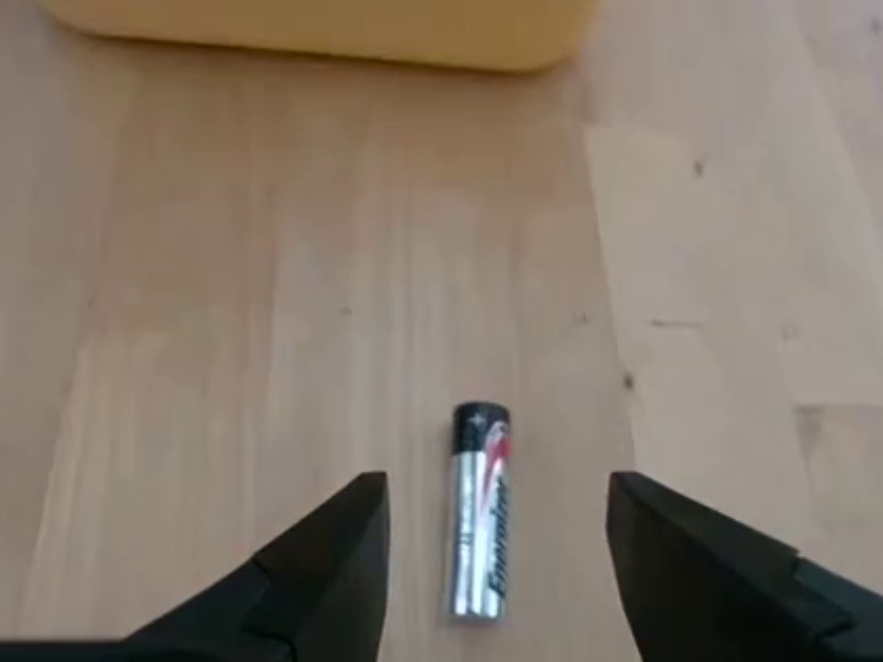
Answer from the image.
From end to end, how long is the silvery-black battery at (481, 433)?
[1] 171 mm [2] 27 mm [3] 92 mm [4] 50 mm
4
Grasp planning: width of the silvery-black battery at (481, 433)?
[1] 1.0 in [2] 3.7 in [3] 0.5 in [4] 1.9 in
3
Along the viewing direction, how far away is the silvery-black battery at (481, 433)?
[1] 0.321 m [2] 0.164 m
2
